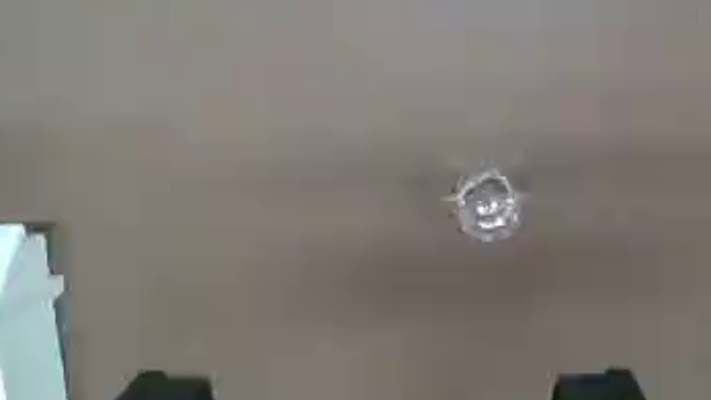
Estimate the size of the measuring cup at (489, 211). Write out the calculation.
Physical span ≈ 5.8 cm
Edges: (471, 175), (504, 239)
Apparent span = √((504 − 471)² + (239 − 175)²) = 72 px
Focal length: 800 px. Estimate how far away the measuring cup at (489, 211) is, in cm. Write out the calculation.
Distance from the camera = focal length × physical span / apparent span = 800 × 5.8 / 72 = 64.4 cm
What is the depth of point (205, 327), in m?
0.668
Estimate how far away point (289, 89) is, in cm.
63.0
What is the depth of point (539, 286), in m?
0.662
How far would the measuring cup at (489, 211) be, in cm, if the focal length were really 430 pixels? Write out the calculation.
Distance from the camera = focal length × physical span / apparent span = 430 × 5.8 / 72 = 34.6 cm
